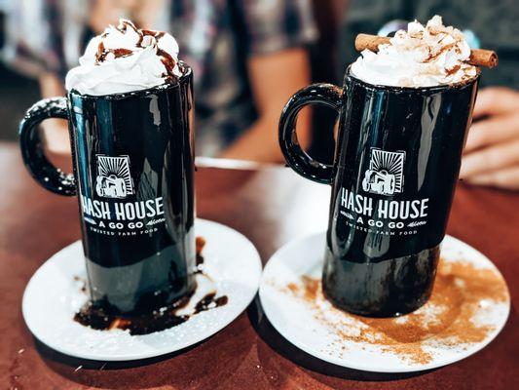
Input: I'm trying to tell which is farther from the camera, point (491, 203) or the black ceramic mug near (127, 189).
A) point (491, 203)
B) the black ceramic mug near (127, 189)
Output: A
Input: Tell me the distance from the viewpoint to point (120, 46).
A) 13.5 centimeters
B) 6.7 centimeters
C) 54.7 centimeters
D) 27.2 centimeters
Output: C
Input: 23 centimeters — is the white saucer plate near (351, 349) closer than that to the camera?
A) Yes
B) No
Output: B
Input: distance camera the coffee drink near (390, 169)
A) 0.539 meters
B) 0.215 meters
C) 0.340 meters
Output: A
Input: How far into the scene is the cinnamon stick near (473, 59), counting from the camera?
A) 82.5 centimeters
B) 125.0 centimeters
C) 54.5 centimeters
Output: C
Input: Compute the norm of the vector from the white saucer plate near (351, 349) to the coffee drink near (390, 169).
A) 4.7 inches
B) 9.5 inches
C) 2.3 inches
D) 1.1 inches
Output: A
